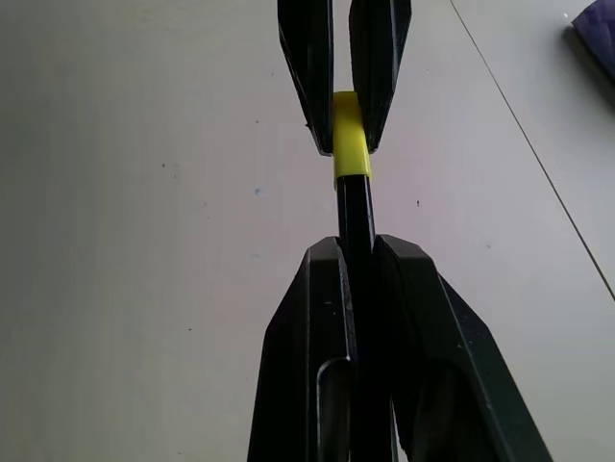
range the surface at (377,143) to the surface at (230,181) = 5.0 in
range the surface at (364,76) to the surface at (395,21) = 0.7 in
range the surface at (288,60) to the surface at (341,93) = 0.7 in
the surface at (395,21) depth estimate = 4.2 in
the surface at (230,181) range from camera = 8.6 in
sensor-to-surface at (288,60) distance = 4.2 in
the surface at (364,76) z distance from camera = 4.2 in
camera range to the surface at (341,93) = 4.4 in
